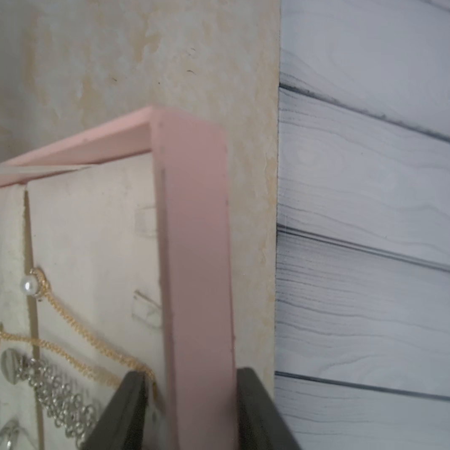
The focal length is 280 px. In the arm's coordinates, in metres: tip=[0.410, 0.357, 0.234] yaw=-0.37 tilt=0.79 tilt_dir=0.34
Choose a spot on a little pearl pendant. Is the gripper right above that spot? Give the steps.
Little pearl pendant: at (30, 286)
Going straight down, the gripper lands at: (189, 374)
Gap right in the image ≈ -0.036 m
Gap up in the image ≈ 0.018 m
Image right, in the arm's axes = (cos(yaw), sin(yaw)) = (cos(-0.37), sin(-0.37)) = (0.932, -0.362)
Image up, in the arm's axes = (-sin(yaw), cos(yaw)) = (0.362, 0.932)
Move = gap right × image right + gap up × image up = -0.036 × (0.932, -0.362) + 0.018 × (0.362, 0.932) = (-0.027, 0.030) m
New position = tip + move = (0.410, 0.357) + (-0.027, 0.030) = (0.383, 0.387) m
Distance to move = √((-0.027)² + 0.030²) = 0.040 m
Lined up (within 0.02 m)? 0.040 ≥ 0.02, so no
